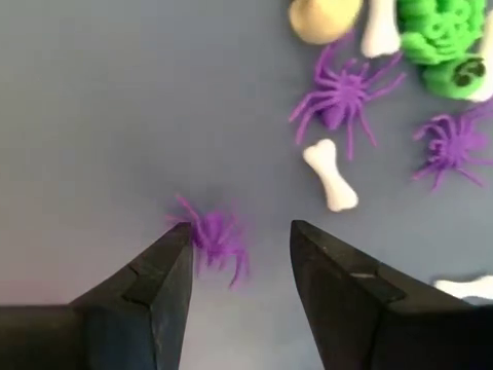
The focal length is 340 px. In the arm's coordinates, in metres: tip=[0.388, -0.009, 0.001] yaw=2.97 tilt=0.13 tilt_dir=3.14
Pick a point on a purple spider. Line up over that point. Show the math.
Purple spider: pixel (214, 236)
Where the gripper would land: (234, 234)
Offset right in the picture ≈ -0.007 m
Offset up in the picture ≈ 0.000 m
Picture right, in the arm's axes = (cos(yaw), sin(yaw)) = (cos(2.97), sin(2.97)) = (-0.985, 0.171)
Picture up, in the arm's axes = (-sin(yaw), cos(yaw)) = (-0.171, -0.985)
Move = offset right · picture right + offset up · picture up = -0.007 · (-0.985, 0.171) + 0.000 · (-0.171, -0.985) = (0.007, -0.001) m
New position = tip + move = (0.388, -0.009) + (0.007, -0.001) = (0.395, -0.010) m
Distance to move = √(0.007² + (-0.001)²) = 0.007 m
Lined up before moving (within 0.02 m)? 0.007 < 0.02, so yes
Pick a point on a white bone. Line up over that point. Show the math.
White bone: pixel (330, 175)
Where the gripper would land: (234, 234)
Offset right in the picture ≈ 0.029 m
Offset up in the picture ≈ 0.021 m
Picture right, in the arm's axes = (cos(yaw), sin(yaw)) = (cos(2.97), sin(2.97)) = (-0.985, 0.171)
Picture up, in the arm's axes = (-sin(yaw), cos(yaw)) = (-0.171, -0.985)
Move = offset right · picture right + offset up · picture up = 0.029 · (-0.985, 0.171) + 0.021 · (-0.171, -0.985) = (-0.032, -0.016) m
New position = tip + move = (0.388, -0.009) + (-0.032, -0.016) = (0.356, -0.025) m
Distance to move = √((-0.032)² + (-0.016)²) = 0.036 m
Lined up before moving (within 0.02 m)? 0.036 ≥ 0.02, so no
